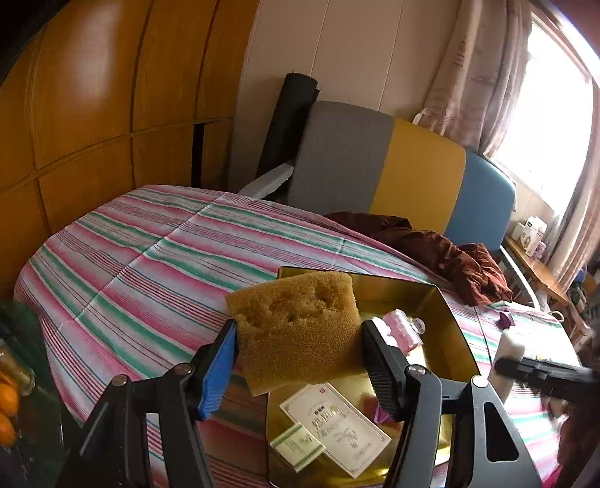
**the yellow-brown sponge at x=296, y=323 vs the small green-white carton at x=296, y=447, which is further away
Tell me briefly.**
That would be the small green-white carton.

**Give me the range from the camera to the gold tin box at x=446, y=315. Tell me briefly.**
It's 31.3 cm away.

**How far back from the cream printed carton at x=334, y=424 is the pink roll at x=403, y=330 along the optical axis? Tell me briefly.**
13.0 cm behind.

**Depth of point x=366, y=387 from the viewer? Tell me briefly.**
Maybe 24.9 cm.

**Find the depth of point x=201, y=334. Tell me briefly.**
27.0 cm from the camera.

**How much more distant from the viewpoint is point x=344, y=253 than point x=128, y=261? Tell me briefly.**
Point x=344, y=253 sits 13.9 cm further back.

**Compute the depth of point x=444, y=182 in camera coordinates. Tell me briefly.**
Somewhere near 83.8 cm.

